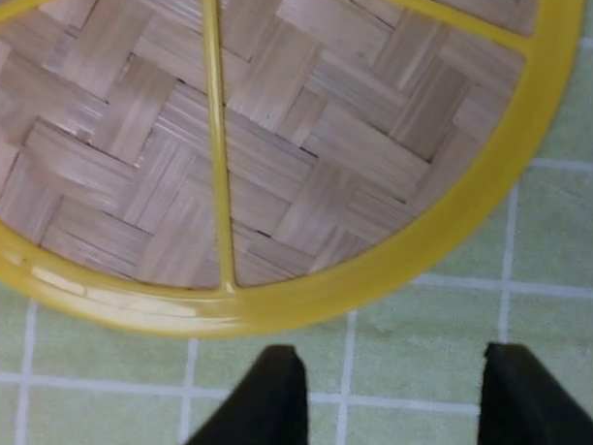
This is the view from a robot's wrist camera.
(1) Give me the direct distance from point x=83, y=15 to the lid at x=201, y=74. Give it in meters. Tell me briefly.
Solution: The distance is about 0.034 meters.
(2) For this image, determine the depth of the lid at x=201, y=74. Give it in meters. Tell me briefly.
Solution: 0.234 meters, roughly.
(3) Estimate how far from the lens point x=39, y=36 is. Give it in meters. Tell me briefly.
Solution: The depth is 0.238 meters.
(4) What's the depth to point x=0, y=241 in meters? Tell me briefly.
Solution: The depth is 0.248 meters.
(5) Tell me how far into the scene point x=48, y=257 sits, measured from the camera. Give it in meters. Tell me briefly.
Solution: 0.248 meters from the camera.
